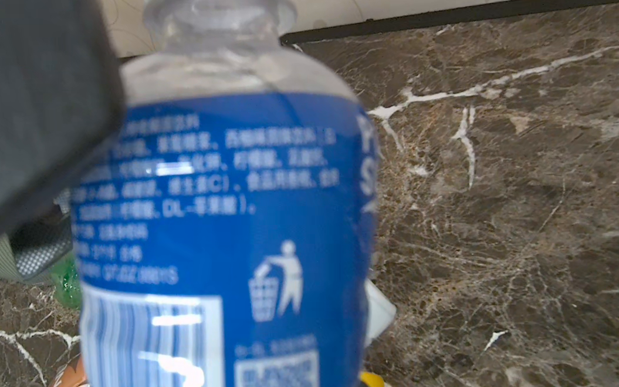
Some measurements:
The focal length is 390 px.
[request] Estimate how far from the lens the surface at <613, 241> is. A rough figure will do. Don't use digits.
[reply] three hundred millimetres
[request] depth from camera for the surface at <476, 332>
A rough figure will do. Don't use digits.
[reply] two hundred ninety-eight millimetres
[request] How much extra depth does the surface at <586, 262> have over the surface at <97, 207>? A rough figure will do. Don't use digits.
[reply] two hundred forty-four millimetres
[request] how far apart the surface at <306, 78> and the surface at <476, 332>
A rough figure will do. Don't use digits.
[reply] two hundred seventy-nine millimetres
